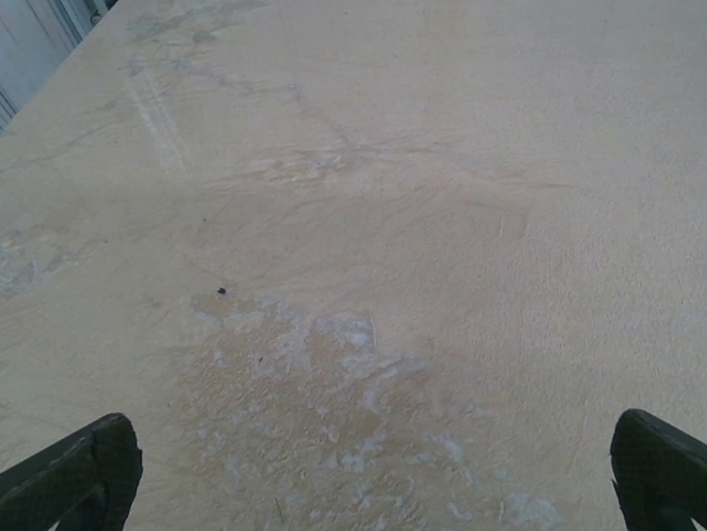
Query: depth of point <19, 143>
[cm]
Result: About 28.0cm.
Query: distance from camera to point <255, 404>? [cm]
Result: About 16.6cm.
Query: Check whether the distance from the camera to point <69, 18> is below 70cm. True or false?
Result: True.
